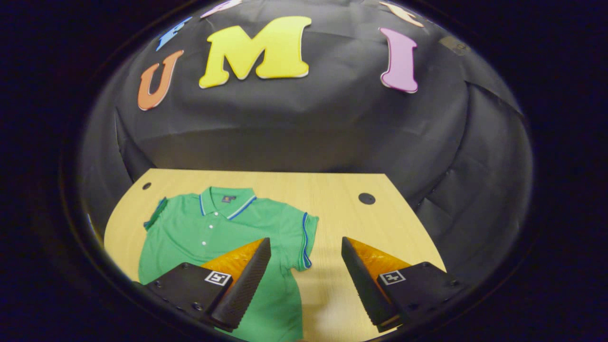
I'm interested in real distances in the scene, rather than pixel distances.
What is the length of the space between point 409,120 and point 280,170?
50.7 cm

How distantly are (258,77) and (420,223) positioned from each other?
0.652 m

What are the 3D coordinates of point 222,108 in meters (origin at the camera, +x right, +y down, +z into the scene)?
(-0.252, -0.233, 0.371)

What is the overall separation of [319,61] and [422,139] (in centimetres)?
47.7

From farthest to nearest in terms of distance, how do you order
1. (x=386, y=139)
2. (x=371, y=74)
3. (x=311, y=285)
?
(x=386, y=139), (x=371, y=74), (x=311, y=285)

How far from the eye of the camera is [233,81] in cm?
32.9

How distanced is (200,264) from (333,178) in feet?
1.592

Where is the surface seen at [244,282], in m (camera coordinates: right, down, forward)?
(-0.038, 0.075, 0.066)

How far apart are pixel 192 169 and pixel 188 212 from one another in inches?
11.28

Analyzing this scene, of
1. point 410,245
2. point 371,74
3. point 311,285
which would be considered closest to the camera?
point 311,285

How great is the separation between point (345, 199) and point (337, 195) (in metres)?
0.024

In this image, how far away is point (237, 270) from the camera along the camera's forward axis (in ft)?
0.256

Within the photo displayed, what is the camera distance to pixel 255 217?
0.345m

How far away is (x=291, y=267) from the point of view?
0.772 ft

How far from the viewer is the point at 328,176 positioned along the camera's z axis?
20.79 inches

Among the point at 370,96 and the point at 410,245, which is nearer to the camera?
the point at 410,245

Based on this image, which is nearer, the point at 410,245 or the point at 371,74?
the point at 410,245

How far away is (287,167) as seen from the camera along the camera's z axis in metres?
0.529

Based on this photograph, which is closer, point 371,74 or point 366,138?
point 371,74

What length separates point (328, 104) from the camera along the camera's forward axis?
385mm

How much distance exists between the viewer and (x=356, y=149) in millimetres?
488

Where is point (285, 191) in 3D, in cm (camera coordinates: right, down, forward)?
(-5.7, 5.4, 44.4)

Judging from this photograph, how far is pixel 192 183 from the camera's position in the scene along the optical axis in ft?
1.436
